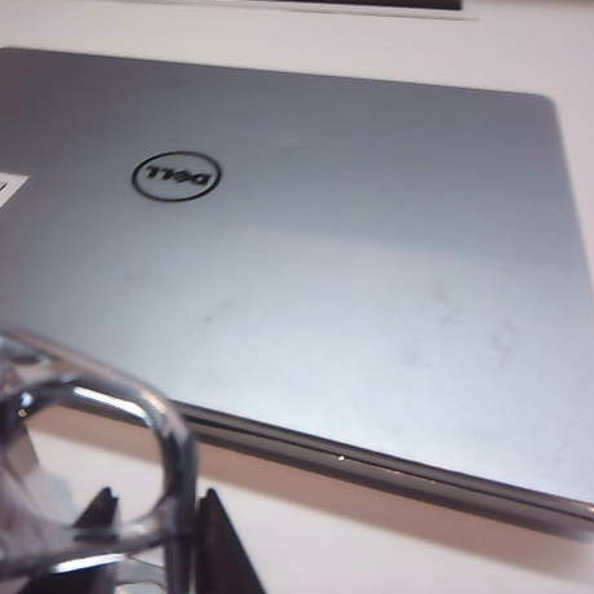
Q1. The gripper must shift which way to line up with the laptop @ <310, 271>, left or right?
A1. Right.

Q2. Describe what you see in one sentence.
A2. A closed silver Dell laptop with a few smudges on its lid lies on a white surface, with part of a gripper visible at the lower left.

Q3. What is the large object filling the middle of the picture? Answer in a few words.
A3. A closed silver laptop

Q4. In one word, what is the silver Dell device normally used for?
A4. Computing

